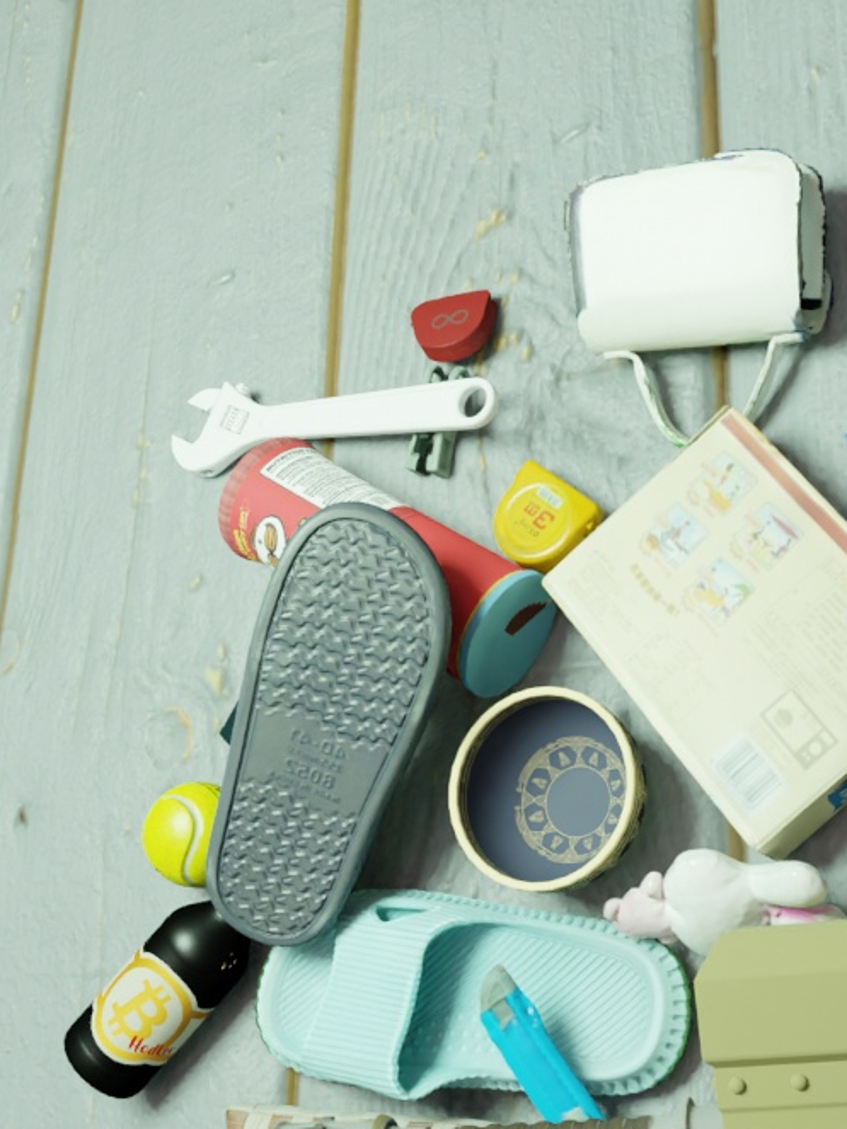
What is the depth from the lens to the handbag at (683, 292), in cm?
95.0
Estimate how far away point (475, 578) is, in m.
0.93
